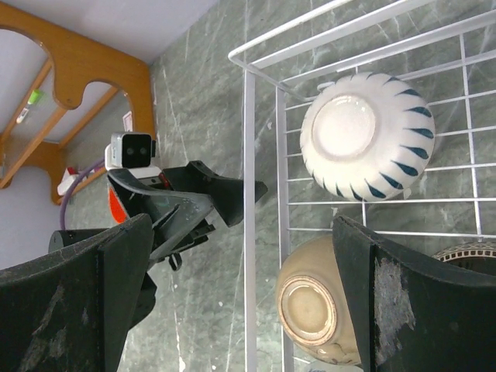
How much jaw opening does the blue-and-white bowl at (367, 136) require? 0.101 m.
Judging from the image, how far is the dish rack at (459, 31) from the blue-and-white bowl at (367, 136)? 0.114 m.
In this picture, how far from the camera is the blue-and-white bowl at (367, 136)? 0.223 m.
